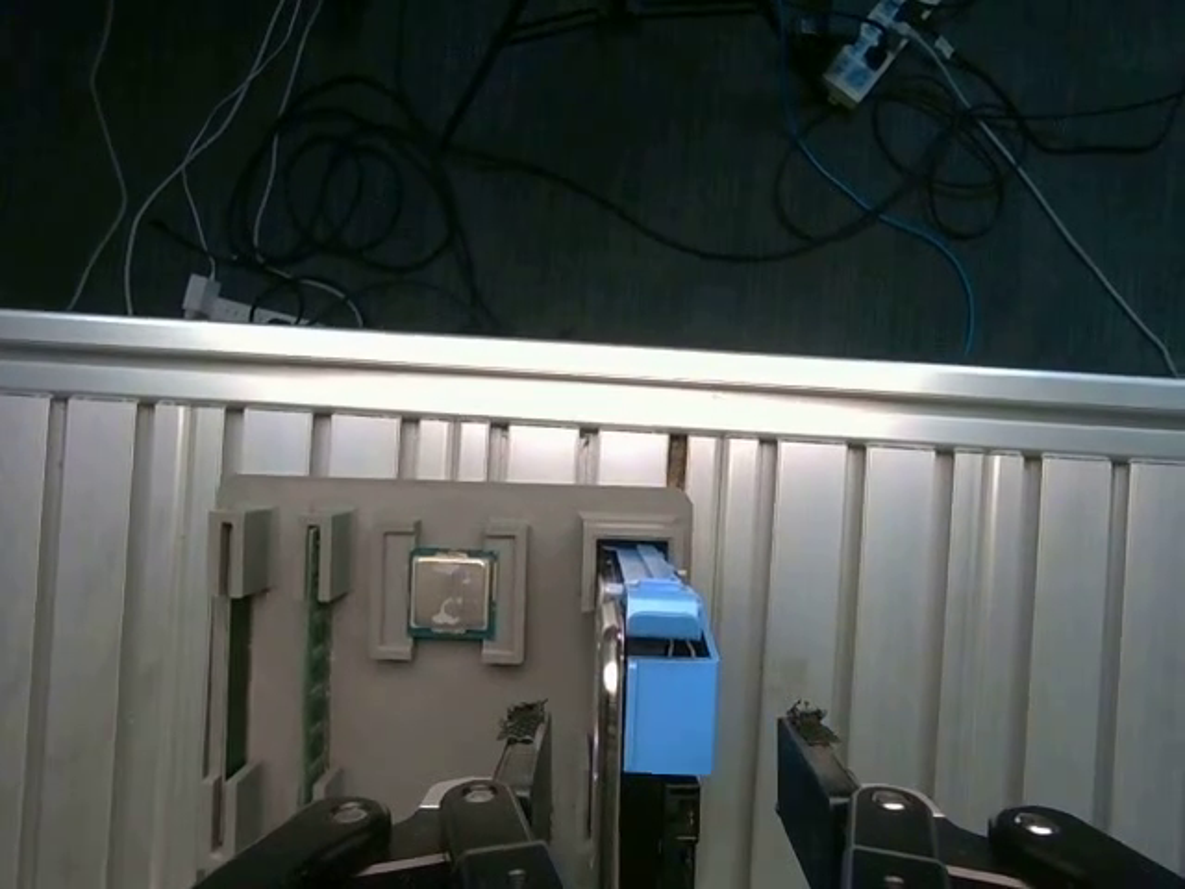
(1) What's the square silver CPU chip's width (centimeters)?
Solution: 3.5
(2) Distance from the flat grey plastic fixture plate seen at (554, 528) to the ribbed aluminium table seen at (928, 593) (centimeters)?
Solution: 16.9
